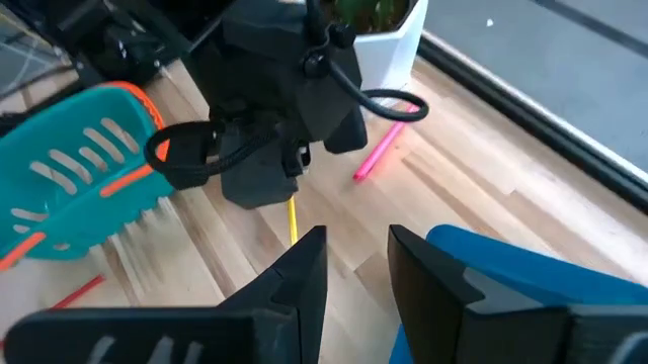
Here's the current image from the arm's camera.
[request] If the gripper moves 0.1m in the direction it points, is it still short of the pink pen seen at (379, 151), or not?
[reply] Yes
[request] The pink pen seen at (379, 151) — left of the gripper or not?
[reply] No
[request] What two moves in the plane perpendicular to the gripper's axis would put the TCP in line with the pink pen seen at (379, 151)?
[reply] Right by 0.050m, then down by 0.053m
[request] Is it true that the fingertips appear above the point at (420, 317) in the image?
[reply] Yes
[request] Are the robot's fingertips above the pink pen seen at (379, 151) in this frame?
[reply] No
